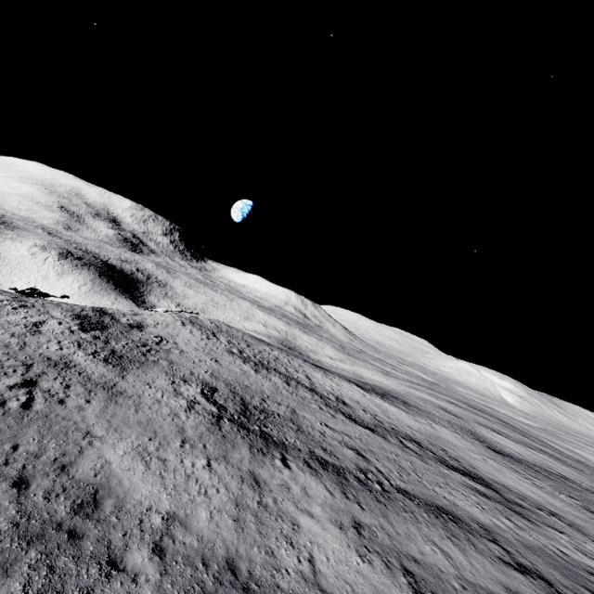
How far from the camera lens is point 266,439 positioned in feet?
54.2

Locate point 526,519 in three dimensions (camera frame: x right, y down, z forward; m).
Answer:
(15.26, 14.77, 19.73)

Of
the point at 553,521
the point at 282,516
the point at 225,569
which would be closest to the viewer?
the point at 225,569

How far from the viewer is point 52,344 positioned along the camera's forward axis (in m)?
18.5

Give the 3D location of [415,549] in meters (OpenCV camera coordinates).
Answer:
(4.62, 9.88, 11.60)

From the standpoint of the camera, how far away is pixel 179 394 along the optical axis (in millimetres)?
18438

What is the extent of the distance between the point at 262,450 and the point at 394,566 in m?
7.22

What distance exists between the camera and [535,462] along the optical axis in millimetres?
45688

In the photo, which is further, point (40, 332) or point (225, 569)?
point (40, 332)

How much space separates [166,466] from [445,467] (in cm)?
2355

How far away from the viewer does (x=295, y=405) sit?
25.9 metres

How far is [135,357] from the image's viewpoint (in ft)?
72.0

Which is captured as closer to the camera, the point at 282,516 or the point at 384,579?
the point at 384,579

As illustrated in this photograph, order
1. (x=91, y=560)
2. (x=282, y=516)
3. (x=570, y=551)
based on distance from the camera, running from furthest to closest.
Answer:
1. (x=570, y=551)
2. (x=282, y=516)
3. (x=91, y=560)

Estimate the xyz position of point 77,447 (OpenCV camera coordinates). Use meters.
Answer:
(-7.55, 5.19, 10.21)

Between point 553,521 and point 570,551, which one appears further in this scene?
point 553,521

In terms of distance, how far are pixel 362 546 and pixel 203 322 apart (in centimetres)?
4136

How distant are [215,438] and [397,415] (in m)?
31.0

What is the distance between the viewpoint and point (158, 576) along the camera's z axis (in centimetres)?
686

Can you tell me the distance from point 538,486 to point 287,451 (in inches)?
1243

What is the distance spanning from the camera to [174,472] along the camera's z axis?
10.7 metres

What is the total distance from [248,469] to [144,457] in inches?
168

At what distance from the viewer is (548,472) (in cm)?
4172
